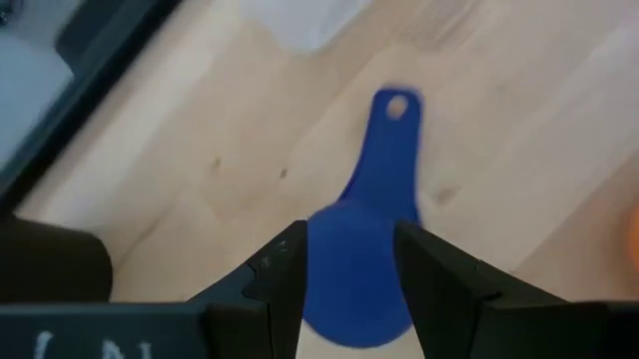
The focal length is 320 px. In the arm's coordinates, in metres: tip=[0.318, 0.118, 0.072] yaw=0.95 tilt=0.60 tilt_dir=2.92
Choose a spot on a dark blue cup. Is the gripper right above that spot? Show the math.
Dark blue cup: pixel (360, 269)
Where the gripper would land: (370, 241)
Error right in the image ≈ -0.005 m
Error up in the image ≈ -0.013 m
Image right, in the arm's axes = (cos(yaw), sin(yaw)) = (cos(0.95), sin(0.95)) = (0.582, 0.813)
Image up, in the arm's axes = (-sin(yaw), cos(yaw)) = (-0.813, 0.582)
Move = error right × image right + error up × image up = -0.005 × (0.582, 0.813) + (-0.013) × (-0.813, 0.582) = (0.008, -0.012) m
Goal = tip + move = (0.318, 0.118) + (0.008, -0.012) = (0.326, 0.106) m
Length of the move = √(0.008² + (-0.012)²) = 0.014 m
Lined up (within 0.02 m)? 0.014 < 0.02, so yes
